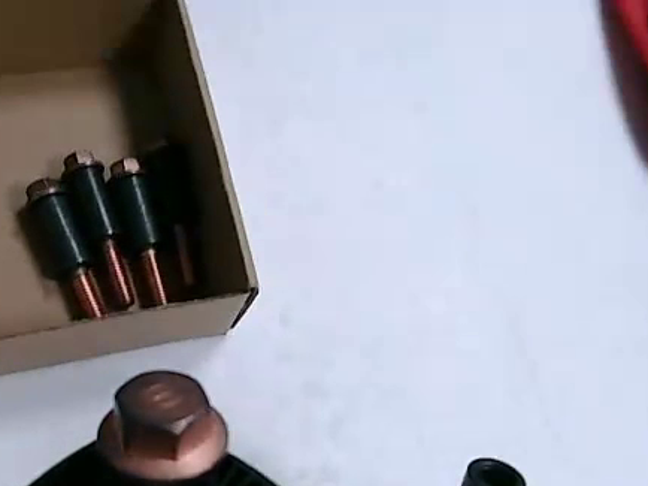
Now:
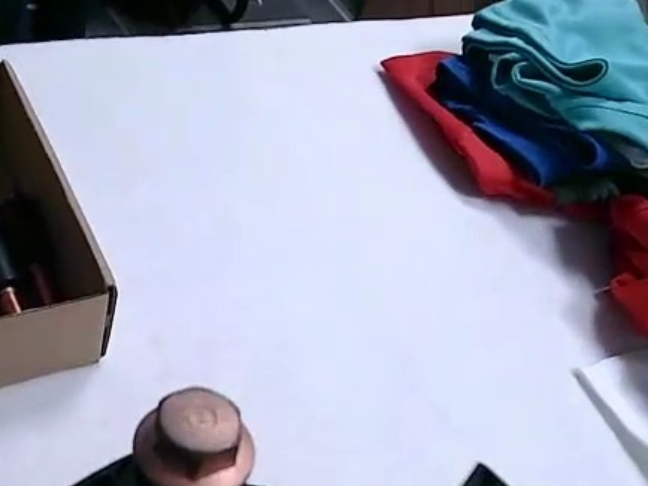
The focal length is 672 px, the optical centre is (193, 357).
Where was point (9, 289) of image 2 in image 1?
[150, 251]
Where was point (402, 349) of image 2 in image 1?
[537, 356]
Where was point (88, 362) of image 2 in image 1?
[217, 333]
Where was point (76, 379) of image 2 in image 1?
[204, 347]
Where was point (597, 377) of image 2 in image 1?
out of view
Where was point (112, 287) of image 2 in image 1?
[254, 288]
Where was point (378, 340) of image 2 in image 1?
[514, 342]
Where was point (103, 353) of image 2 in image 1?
[233, 326]
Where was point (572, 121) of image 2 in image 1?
out of view
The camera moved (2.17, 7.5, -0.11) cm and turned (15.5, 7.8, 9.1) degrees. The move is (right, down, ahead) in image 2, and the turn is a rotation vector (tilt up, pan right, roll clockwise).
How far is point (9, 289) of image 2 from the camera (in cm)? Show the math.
In image 1: (150, 251)
Lens distortion: small
With the camera's turn undone = (150, 251) rotated by (-15.5, -7.8, -9.1) degrees = (55, 449)
Disparity in y = 449 − 289 = 160 px
Pixels from centre = 449 − 357 = 92 px
Depth = (focal length × move down − pixels from centre × move ahead) ÷ disparity = (672 × 7.5 − 92 × (-0.11)) ÷ 160 = (5040 − (-10.12)) ÷ 160 = 5050.12 ÷ 160 = 31.6 cm
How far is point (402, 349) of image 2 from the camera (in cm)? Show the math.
In image 1: (537, 356)
Lens distortion: small
With the camera's turn undone = (537, 356) rotated by (-15.5, -7.8, -9.1) degrees = (445, 490)
Disparity in y = 490 − 349 = 141 px
Pixels from centre = 490 − 357 = 133 px
Depth = (focal length × move down − pixels from centre × move ahead) ÷ disparity = (672 × 7.5 − 133 × (-0.11)) ÷ 141 = (5040 − (-14.63)) ÷ 141 = 5054.63 ÷ 141 = 35.8 cm
